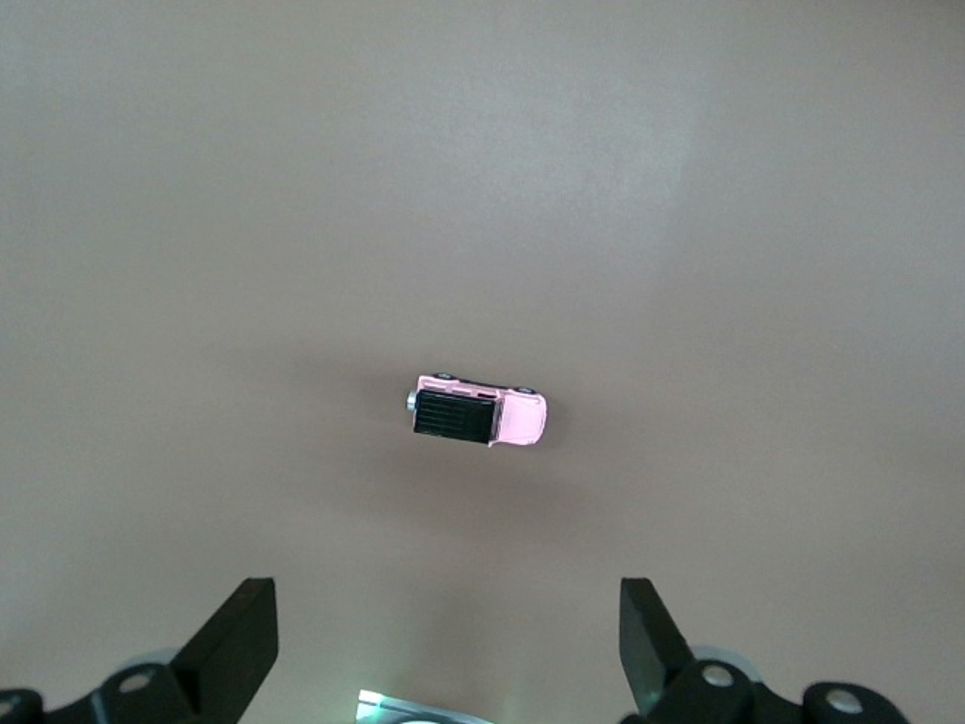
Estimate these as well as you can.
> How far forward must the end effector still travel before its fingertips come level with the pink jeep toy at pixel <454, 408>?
371 millimetres.
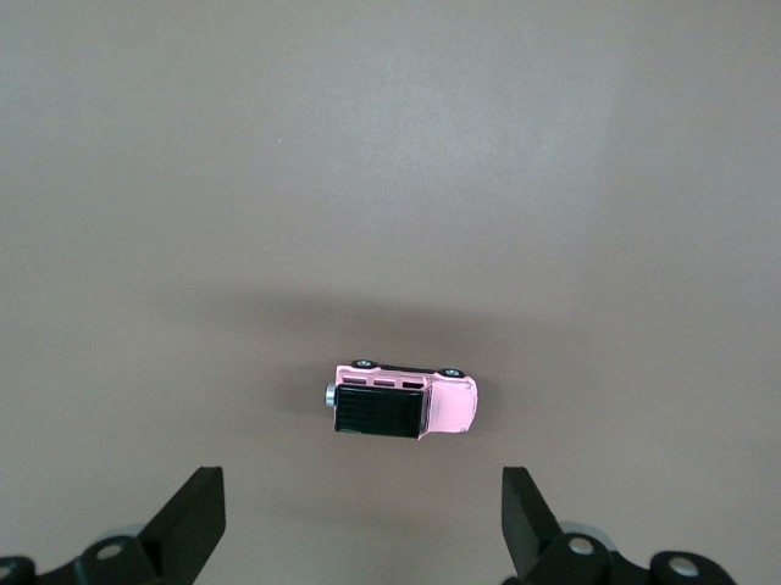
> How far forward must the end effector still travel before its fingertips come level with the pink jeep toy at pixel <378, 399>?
223 millimetres.
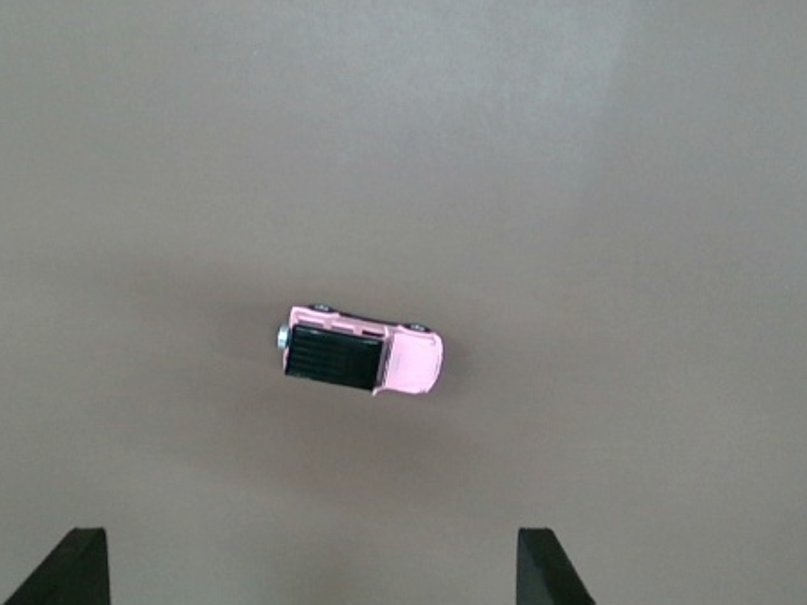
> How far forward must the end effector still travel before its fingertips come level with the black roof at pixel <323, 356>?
368 millimetres.
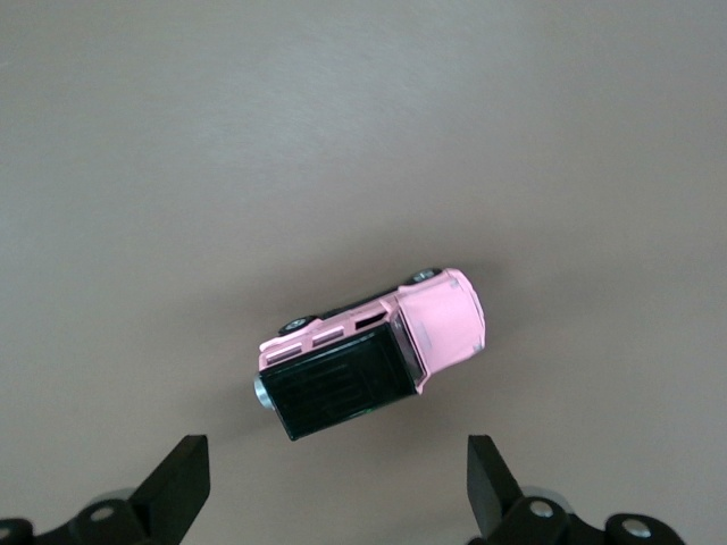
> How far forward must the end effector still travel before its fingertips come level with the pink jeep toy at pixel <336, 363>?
59 millimetres.
